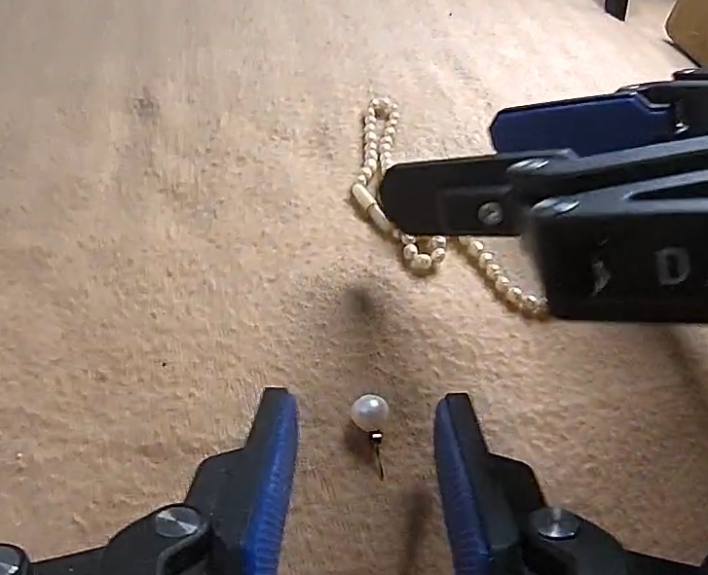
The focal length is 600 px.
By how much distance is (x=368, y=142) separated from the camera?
0.632 feet

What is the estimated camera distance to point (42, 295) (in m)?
0.138

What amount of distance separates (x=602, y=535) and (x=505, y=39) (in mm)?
239

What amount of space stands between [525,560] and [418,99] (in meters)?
0.176

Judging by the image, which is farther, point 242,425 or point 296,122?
point 296,122

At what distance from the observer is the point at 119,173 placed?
16.6 cm

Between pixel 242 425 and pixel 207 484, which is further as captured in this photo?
pixel 242 425

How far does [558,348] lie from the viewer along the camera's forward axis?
157 millimetres

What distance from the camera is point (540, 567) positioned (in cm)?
7.1

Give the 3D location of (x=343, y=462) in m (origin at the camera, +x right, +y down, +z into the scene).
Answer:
(-0.002, 0.039, 0.130)

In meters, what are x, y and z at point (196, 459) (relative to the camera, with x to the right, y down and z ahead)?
(-0.034, 0.037, 0.123)

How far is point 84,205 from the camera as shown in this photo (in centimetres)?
15.6

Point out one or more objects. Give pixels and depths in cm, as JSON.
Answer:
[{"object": "pearl earring", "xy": [368, 411], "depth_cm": 13.2}]

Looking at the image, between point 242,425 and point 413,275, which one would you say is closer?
point 242,425

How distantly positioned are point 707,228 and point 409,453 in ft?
0.273

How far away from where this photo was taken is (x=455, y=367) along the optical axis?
14.9cm

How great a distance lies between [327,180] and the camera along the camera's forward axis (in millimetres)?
180

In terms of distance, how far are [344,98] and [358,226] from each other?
0.060 meters
